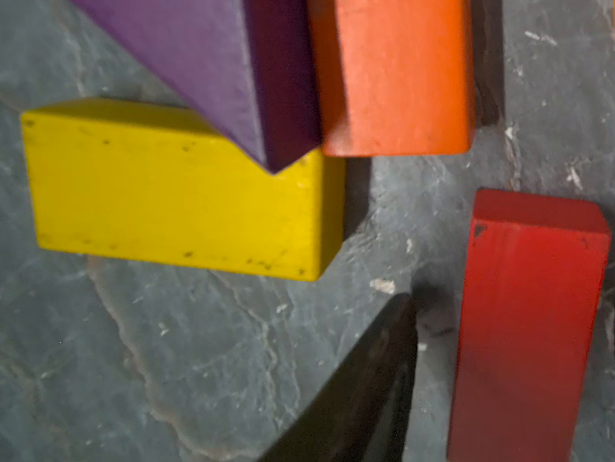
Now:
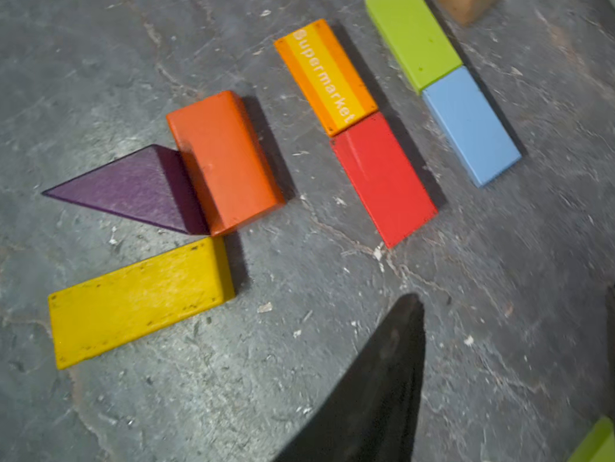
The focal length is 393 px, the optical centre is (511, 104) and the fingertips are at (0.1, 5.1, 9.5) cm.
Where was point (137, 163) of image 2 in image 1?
out of view
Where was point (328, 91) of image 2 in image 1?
out of view
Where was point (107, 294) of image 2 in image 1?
[121, 165]
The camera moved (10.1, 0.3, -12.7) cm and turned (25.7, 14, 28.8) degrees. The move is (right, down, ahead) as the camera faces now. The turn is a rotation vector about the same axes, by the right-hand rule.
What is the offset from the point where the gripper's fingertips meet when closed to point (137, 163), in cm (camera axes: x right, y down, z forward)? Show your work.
Same point in image 1: out of view, so can't triangulate
Depth by eye ≈ 16.8 cm
Right of the camera = (x - centre x) · depth / focal length = (137 - 511) · 16.8 / 393 = -16.0 cm
Down from the camera = (y - centre y) · depth / focal length = (163 - 104) · 16.8 / 393 = 2.5 cm
Offset = (right, down, depth) - fingertips = (-16.0, 2.5, 16.8) - (0.1, 5.1, 9.5) = (-16.1, -2.6, 7.3) cm
Between the fingers? no
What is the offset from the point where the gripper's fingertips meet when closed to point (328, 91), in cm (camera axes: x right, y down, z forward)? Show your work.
Same point in image 1: out of view, so can't triangulate
Depth by eye ≈ 20.8 cm
Right of the camera = (x - centre x) · depth / focal length = (328 - 511) · 20.8 / 393 = -9.7 cm
Down from the camera = (y - centre y) · depth / focal length = (91 - 104) · 20.8 / 393 = -0.7 cm
Offset = (right, down, depth) - fingertips = (-9.7, -0.7, 20.8) - (0.1, 5.1, 9.5) = (-9.8, -5.8, 11.3) cm
Between the fingers? no
